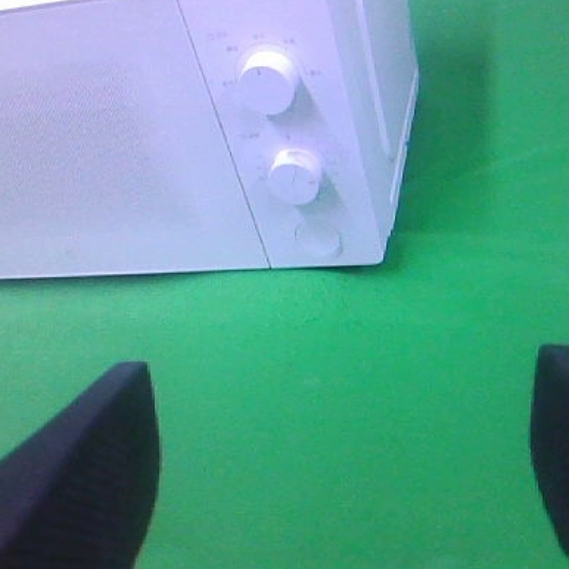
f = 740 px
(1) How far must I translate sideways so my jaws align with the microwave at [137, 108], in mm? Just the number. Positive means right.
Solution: -120
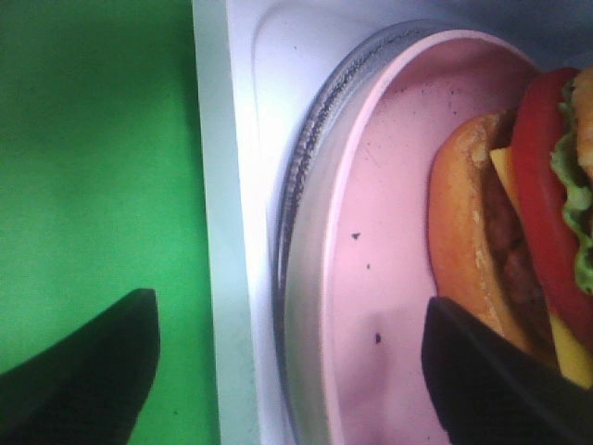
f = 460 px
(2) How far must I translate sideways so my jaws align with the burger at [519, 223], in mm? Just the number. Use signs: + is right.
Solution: 69
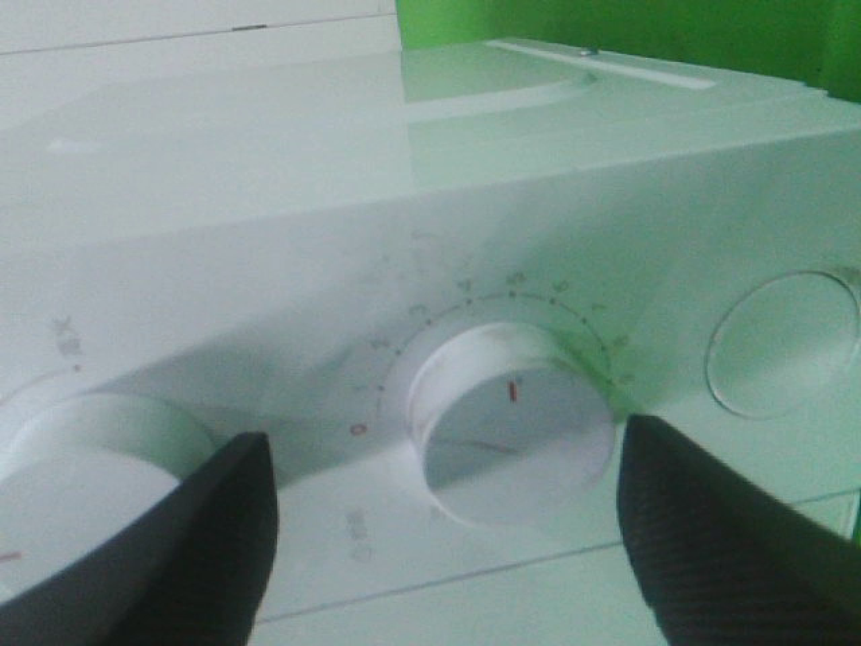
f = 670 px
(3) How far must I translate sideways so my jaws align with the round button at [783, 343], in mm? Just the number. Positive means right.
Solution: 73
